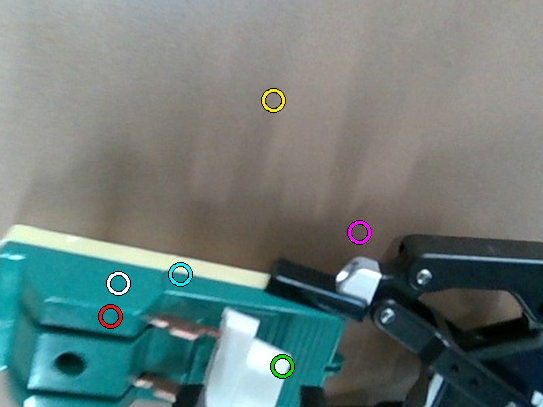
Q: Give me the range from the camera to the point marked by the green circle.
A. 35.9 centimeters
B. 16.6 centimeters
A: B
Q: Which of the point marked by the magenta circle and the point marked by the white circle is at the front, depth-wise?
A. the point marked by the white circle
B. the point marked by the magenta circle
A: A
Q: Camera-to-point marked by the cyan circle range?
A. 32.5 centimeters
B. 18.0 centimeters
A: B
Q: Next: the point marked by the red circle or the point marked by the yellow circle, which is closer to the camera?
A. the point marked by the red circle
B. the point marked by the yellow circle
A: A
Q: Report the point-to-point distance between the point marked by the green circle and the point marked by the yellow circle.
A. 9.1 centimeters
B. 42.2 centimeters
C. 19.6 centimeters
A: A
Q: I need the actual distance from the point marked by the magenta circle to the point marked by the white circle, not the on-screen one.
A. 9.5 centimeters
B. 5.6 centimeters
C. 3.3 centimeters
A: A
